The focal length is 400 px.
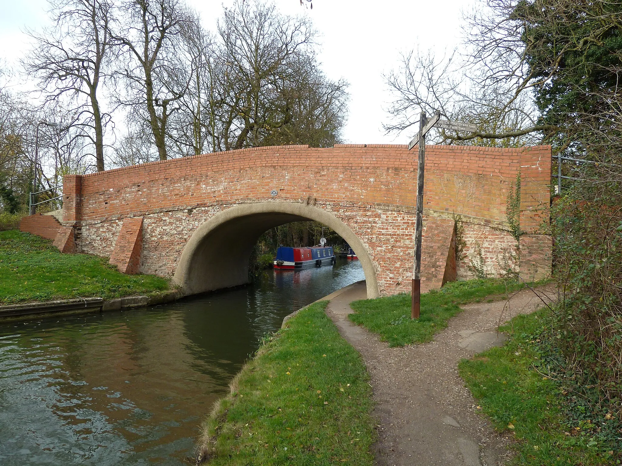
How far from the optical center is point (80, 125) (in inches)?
667

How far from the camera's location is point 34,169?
19.3 m

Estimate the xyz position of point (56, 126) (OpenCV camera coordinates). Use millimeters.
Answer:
(-10500, -4387, 16531)

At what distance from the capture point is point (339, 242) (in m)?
44.3

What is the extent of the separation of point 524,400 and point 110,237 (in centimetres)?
1359

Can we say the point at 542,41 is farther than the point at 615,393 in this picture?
Yes

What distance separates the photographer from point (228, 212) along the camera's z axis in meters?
11.8

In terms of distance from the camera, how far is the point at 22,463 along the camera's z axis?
386cm

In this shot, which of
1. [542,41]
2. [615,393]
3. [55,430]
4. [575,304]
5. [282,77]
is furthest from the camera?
[282,77]

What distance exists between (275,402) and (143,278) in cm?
949

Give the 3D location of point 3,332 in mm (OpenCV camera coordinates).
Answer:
(-6336, 2058, 8250)

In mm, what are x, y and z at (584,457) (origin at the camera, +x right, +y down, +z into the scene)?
(1938, 1596, 2838)

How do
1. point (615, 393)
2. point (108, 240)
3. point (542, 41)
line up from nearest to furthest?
point (615, 393) → point (542, 41) → point (108, 240)

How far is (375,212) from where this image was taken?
9.94 meters

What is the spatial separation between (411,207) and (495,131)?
4.19m

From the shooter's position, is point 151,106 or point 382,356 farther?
point 151,106

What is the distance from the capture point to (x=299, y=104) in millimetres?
18500

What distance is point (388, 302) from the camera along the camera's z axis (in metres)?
8.15

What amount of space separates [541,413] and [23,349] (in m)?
8.19

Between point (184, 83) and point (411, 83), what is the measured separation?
10306 mm

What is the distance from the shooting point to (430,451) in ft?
10.6

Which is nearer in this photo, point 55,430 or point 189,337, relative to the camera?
point 55,430

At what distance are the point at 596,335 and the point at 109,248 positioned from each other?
1406 cm
